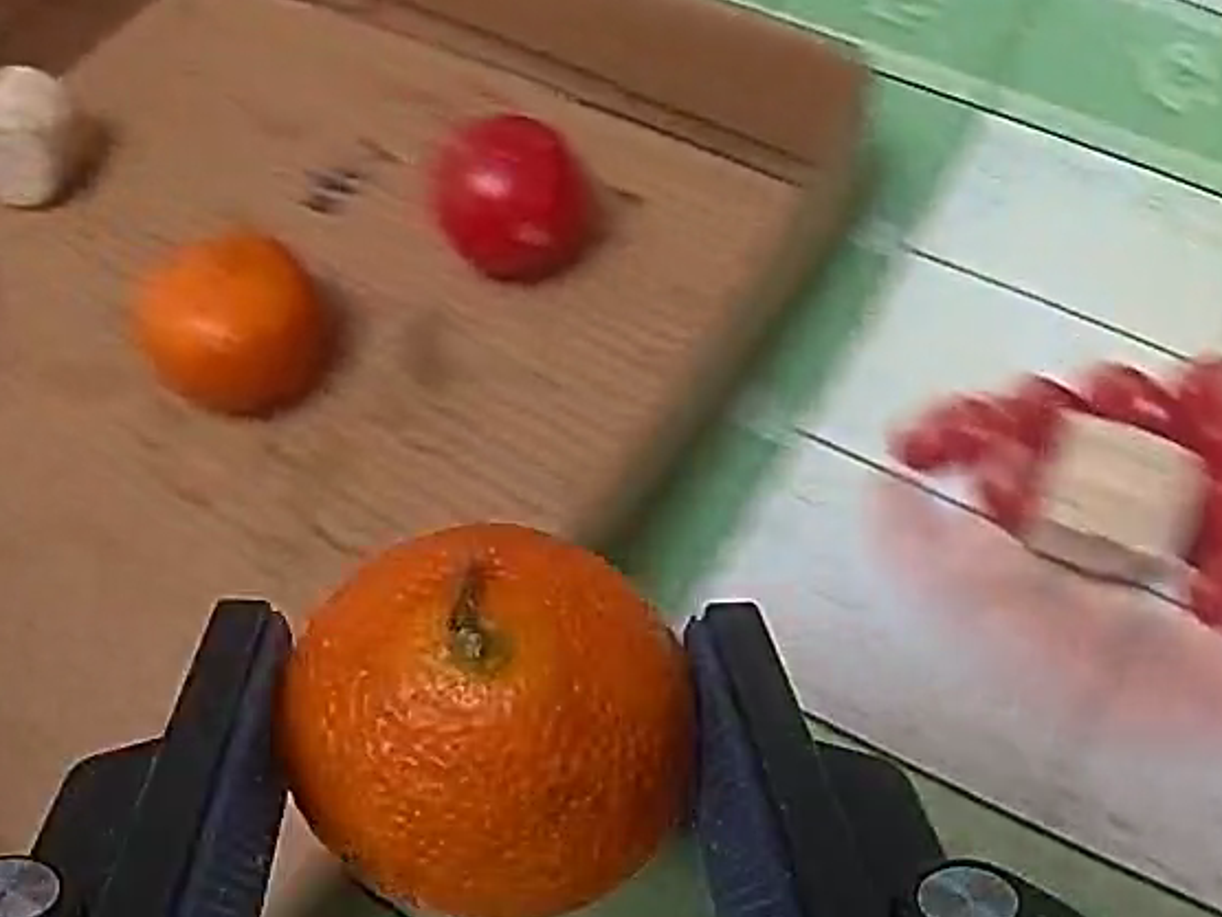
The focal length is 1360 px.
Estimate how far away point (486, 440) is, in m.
0.237
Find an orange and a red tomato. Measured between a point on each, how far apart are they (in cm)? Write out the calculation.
Orange: at (486, 702), depth ~ 9.9 cm
Red tomato: at (510, 196), depth ~ 24.4 cm
Gap in the image plane ~ 4.8 cm
Depth gap = 24.4 - 9.9 = 14.5 cm
Total distance = sqrt(gap in the image plane**2 + depth gap**2) = sqrt(4.8**2 + 14.5**2) = 15.3 cm
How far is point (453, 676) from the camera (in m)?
0.100
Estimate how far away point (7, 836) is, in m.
0.198
